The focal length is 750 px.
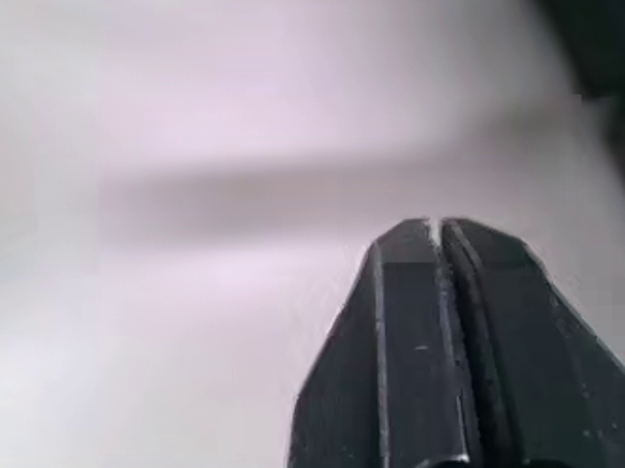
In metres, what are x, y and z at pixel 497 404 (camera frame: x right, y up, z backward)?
(0.016, -0.015, -0.064)

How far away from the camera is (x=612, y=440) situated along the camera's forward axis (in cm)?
6.1

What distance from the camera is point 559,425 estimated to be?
0.202 feet

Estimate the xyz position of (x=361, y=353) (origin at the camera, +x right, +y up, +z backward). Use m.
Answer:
(0.005, -0.011, -0.069)

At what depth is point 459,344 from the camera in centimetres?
7.0

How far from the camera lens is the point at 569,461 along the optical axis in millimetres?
59

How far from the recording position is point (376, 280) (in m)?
0.08

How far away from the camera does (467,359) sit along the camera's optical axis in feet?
0.23

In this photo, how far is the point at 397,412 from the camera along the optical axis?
63 mm

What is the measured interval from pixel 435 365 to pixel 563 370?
11 millimetres

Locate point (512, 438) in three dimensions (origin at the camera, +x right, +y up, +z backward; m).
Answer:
(0.016, -0.017, -0.061)

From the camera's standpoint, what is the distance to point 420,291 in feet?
0.24

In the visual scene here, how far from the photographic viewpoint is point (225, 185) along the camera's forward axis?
127 mm
